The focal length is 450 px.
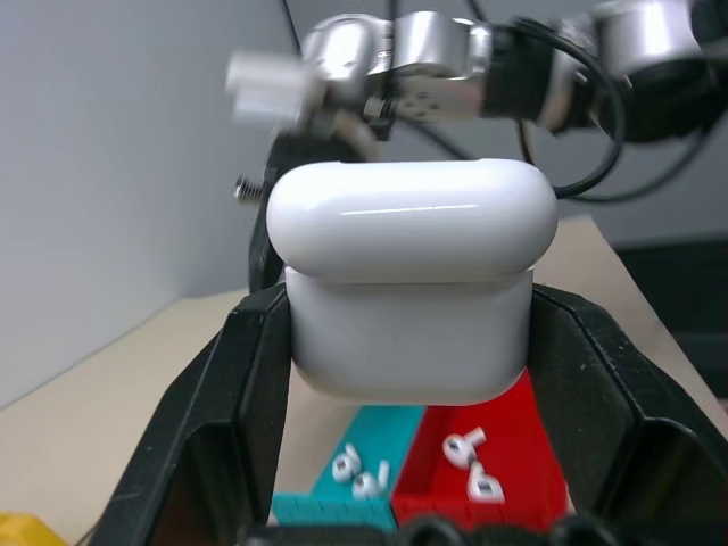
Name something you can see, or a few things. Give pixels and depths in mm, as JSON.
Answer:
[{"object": "case", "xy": [412, 290], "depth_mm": 84}]

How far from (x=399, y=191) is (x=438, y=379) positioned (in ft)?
0.129

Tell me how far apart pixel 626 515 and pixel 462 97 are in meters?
0.270

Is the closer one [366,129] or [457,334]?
[457,334]

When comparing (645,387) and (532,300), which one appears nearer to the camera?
(645,387)

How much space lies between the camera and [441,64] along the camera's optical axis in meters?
0.268

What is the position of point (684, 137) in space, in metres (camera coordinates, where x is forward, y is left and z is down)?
(0.272, -0.197, -0.085)

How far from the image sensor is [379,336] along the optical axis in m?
0.086

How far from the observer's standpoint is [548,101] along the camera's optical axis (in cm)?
28.5

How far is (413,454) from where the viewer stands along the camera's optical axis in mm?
241

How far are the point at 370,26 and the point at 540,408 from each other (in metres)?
0.260

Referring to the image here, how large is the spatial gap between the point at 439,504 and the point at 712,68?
0.272 metres

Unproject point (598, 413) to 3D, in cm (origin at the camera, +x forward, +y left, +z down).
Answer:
(6.6, -3.5, 2.0)

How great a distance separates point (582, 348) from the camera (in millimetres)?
71

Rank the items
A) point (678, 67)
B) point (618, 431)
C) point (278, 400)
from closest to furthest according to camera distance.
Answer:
point (618, 431), point (278, 400), point (678, 67)

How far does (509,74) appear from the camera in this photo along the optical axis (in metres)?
0.279

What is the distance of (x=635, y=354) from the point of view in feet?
0.218

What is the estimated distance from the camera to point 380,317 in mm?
85
